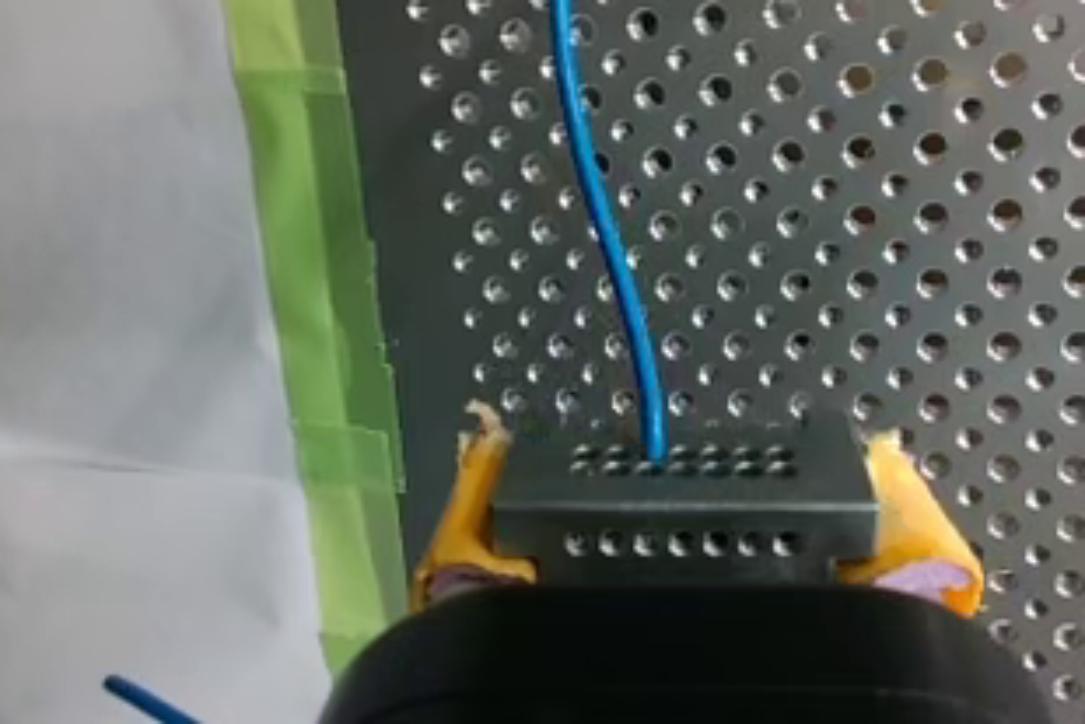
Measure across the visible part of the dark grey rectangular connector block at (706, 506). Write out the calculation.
True size ~ 4.2 cm
Edges: (494, 514), (872, 500)
Size in the image = sqrt((872 - 494)**2 + (514 - 500)**2) = 378 px
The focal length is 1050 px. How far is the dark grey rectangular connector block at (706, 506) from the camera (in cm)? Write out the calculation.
Depth = focal length * true size / size in the image = 1050 * 4.2 / 378 = 11.7 cm
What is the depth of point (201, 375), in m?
0.400
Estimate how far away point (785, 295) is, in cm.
32.4
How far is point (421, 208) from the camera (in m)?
0.345
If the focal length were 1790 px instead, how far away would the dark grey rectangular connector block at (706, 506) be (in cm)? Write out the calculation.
Depth = focal length * true size / size in the image = 1790 * 4.2 / 378 = 19.9 cm
